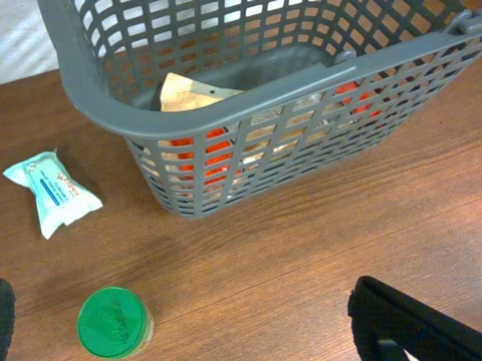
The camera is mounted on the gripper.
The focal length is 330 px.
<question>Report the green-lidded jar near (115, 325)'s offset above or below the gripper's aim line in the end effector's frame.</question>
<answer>It's 19.3 cm down.</answer>
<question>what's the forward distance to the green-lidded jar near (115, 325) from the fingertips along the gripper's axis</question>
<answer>The green-lidded jar near (115, 325): 15.0 cm.</answer>
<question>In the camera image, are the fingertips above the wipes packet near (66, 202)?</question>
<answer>No.</answer>
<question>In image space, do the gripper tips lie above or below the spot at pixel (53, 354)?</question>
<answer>In the image, the gripper tips are above the spot at pixel (53, 354).</answer>
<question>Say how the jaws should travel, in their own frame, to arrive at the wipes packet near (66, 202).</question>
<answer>Move 17.1 cm left, 14.7 cm down and 31.2 cm forward.</answer>
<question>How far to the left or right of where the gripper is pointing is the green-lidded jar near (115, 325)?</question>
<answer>It comes to 7.5 cm left.</answer>
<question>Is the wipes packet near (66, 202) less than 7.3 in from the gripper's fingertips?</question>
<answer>No</answer>
